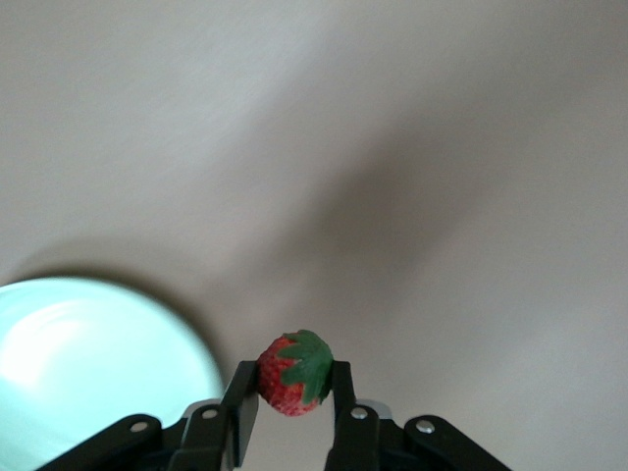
Which is the more distant of pixel (458, 227) and pixel (498, 374)? Return JSON.
=> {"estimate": "pixel (498, 374)"}
camera to pixel (239, 18) distance pls
I need it in m. Return JSON.
=> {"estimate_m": 0.220}
Figure out whether pixel (484, 150) or pixel (17, 440) is nearer the camera. Return JSON.
=> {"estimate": "pixel (484, 150)"}
Checking: how far is pixel (137, 163) from my camera right now? I need it in m. Return JSON.
=> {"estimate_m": 0.245}
I'd like the distance from the camera to pixel (600, 374). I need it in m. Return JSON.
=> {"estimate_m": 0.319}
